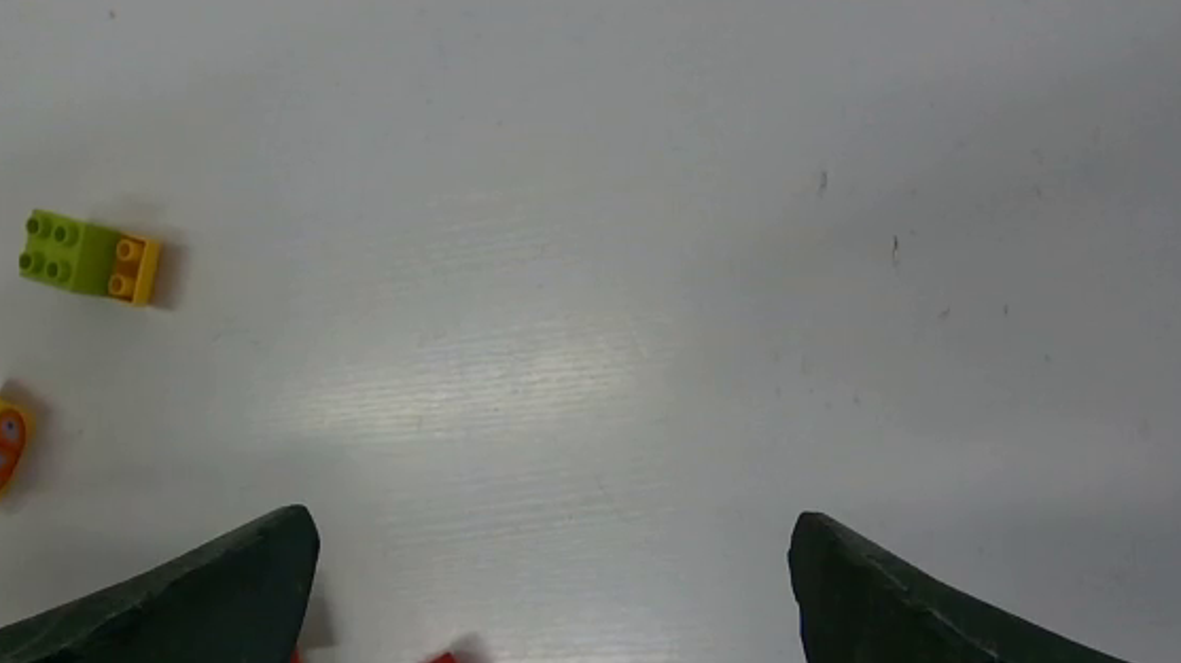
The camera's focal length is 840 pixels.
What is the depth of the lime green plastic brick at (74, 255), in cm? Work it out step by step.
Physical span ≈ 3.9 cm
Edge pixels: (25, 242), (113, 266)
Span in the image = √((113 - 25)² + (266 - 242)²) = 91 px
Depth = focal length · physical span / span in the image = 840 · 3.9 / 91 = 36.0 cm
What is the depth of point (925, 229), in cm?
29.8
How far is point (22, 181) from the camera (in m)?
0.42
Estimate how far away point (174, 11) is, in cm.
39.0
